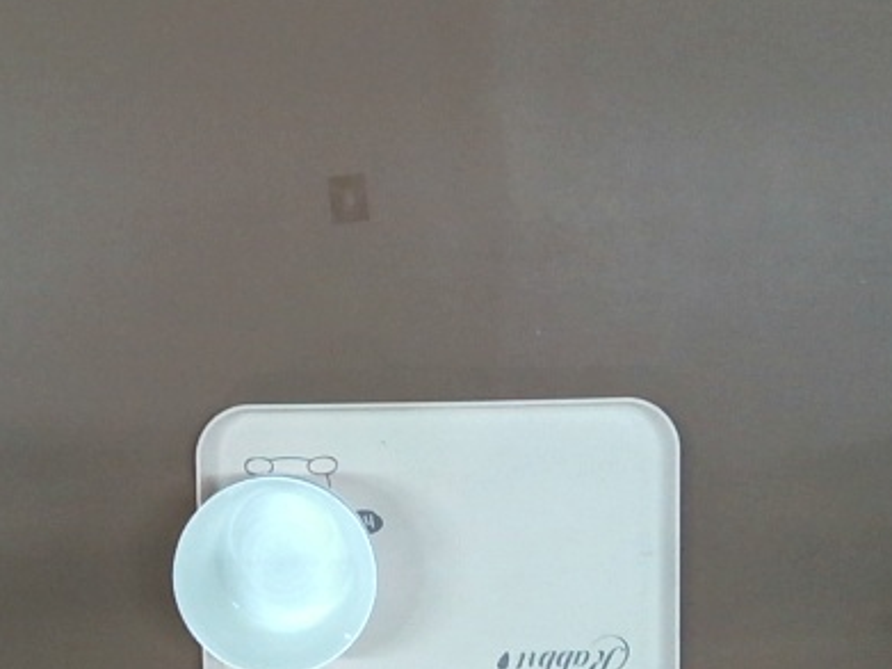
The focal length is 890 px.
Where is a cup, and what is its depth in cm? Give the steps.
Pixel: (274, 555)
Opposite edges: (174, 576), (375, 576)
Apparent span = 375 - 174 = 201 px
Actual span ≈ 11.9 cm
Distance from the camera = focal length * actual span / apparent span = 890 * 11.9 / 201 = 52.7 cm
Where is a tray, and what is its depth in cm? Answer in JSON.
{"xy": [521, 521], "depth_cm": 56.8}
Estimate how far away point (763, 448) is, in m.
0.564
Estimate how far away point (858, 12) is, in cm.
54.7
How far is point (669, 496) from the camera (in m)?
0.564
